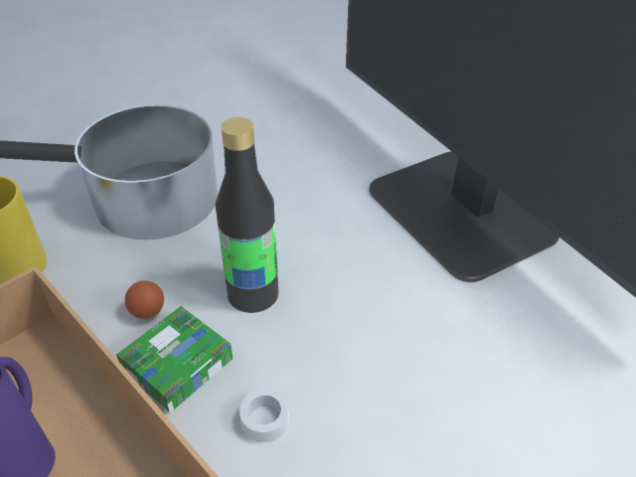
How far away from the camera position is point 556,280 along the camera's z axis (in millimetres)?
756

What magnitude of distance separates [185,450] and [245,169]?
10.07 inches

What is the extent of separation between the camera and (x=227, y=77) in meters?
1.103

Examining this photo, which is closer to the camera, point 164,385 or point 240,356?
point 164,385

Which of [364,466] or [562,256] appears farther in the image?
[562,256]

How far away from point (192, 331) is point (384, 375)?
0.206 m

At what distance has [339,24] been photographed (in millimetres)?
1259

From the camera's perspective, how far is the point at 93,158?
83.8 cm

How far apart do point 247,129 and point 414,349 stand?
296 millimetres

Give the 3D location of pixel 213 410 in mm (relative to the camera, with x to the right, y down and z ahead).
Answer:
(-104, 171, 624)

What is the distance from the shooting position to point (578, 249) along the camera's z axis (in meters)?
0.673

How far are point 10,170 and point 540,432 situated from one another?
2.544ft

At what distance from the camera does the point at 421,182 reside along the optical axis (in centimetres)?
87.6

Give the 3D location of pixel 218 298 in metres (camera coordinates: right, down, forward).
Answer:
(-0.116, 0.070, 0.731)

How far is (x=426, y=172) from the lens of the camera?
892 mm

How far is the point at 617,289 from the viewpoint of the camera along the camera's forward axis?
2.447ft

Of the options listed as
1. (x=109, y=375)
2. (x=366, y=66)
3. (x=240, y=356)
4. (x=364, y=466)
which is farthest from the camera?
(x=366, y=66)
